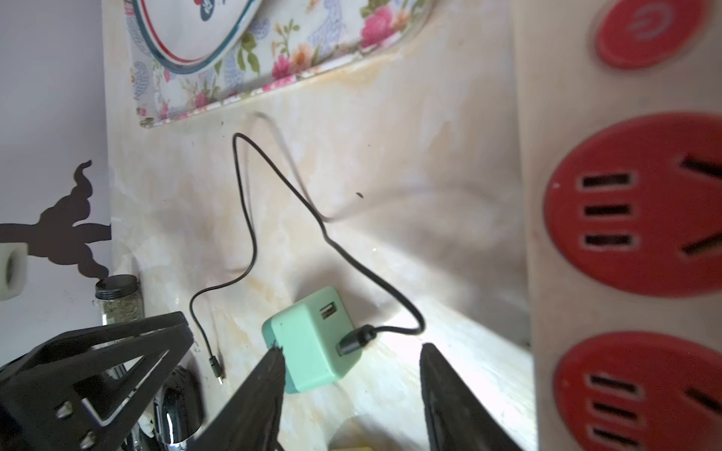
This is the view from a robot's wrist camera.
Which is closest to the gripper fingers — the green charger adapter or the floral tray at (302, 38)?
the green charger adapter
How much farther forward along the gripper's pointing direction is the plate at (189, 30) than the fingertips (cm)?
approx. 15.7 cm
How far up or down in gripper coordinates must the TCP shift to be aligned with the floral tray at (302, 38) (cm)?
up by 10.8 cm
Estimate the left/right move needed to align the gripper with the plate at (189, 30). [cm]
left by 11.9 cm
